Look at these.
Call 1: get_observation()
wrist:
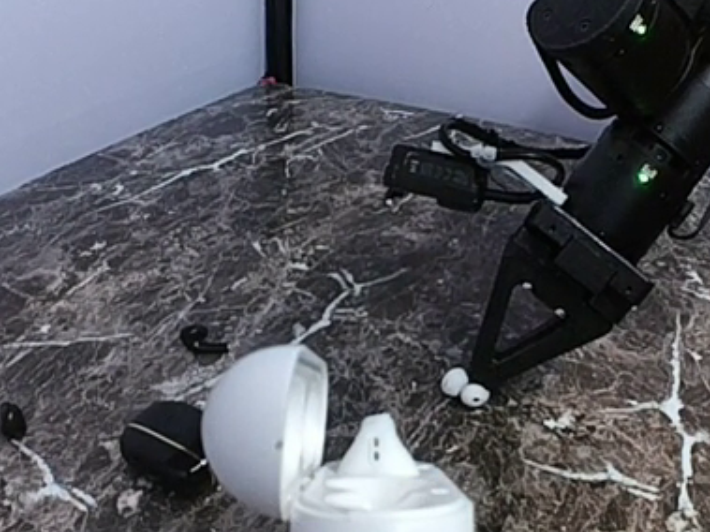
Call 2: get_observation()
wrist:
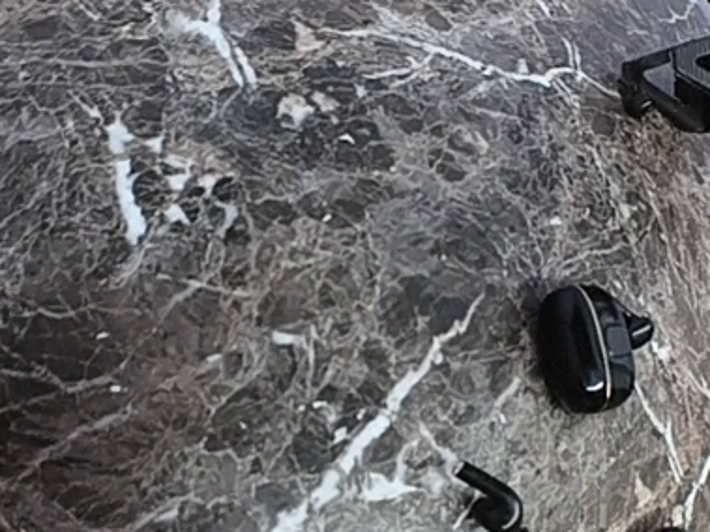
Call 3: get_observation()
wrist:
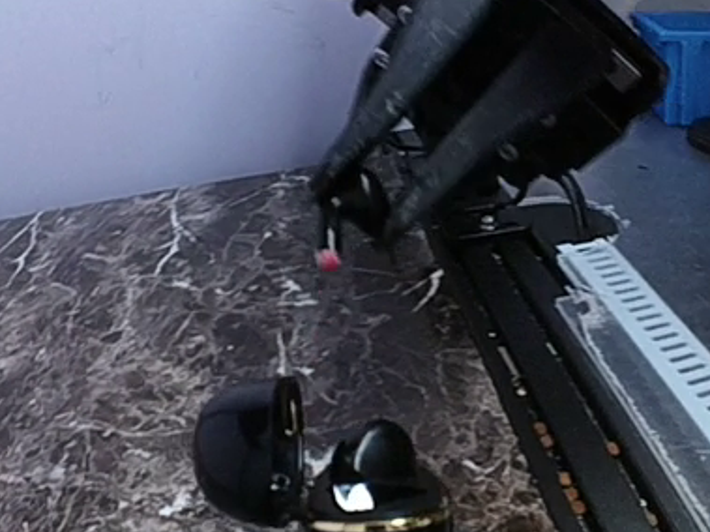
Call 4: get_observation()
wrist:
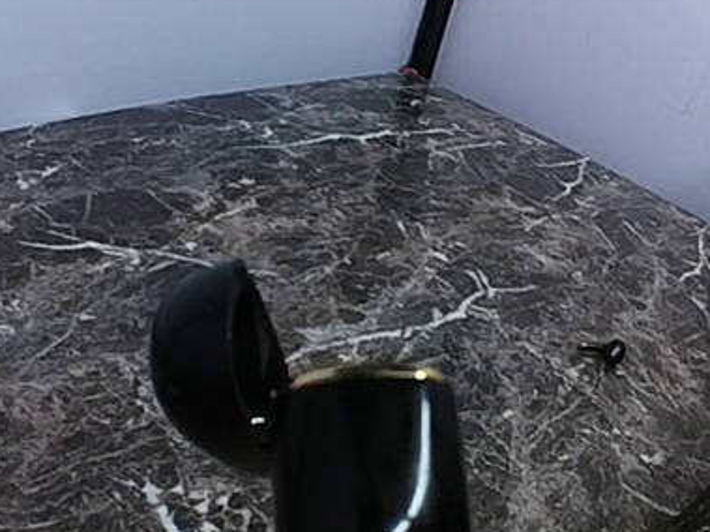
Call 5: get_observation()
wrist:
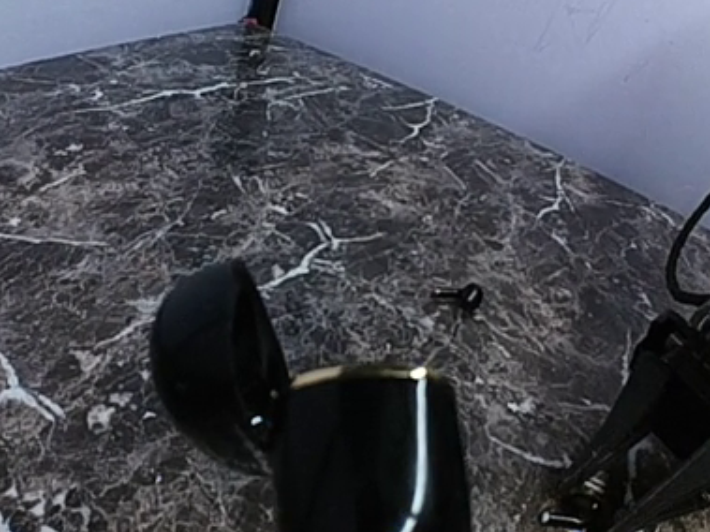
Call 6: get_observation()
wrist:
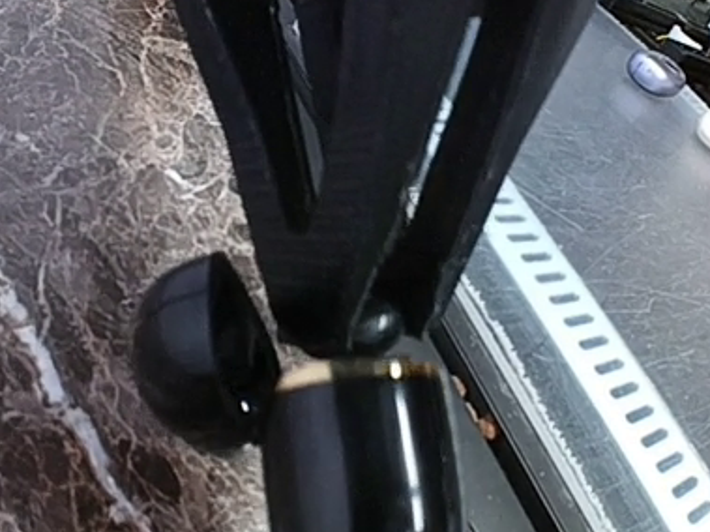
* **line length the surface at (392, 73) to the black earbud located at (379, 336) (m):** 0.041
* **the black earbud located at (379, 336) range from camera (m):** 0.099
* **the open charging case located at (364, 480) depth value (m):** 0.063
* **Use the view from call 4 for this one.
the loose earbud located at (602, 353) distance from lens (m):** 0.417
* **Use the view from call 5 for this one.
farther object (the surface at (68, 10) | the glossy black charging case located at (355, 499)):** surface at (68, 10)
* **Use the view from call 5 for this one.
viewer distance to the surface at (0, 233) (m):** 0.344
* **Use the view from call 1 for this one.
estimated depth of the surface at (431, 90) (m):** 0.847
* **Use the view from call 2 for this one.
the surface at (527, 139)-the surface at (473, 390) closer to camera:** surface at (473, 390)
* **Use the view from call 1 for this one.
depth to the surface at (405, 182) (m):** 0.324
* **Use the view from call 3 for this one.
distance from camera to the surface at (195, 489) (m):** 0.300
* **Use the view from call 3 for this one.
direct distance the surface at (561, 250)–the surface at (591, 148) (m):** 0.265
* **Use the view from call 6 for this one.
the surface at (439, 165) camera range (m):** 0.097
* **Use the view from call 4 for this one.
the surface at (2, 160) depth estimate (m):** 0.448
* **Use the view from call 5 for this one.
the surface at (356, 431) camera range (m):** 0.064
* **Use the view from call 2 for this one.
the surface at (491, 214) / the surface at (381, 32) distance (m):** 0.091
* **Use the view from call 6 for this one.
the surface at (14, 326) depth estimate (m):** 0.152
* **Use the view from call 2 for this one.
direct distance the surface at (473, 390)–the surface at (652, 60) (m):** 0.300
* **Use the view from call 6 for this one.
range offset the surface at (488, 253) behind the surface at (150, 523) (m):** 0.112
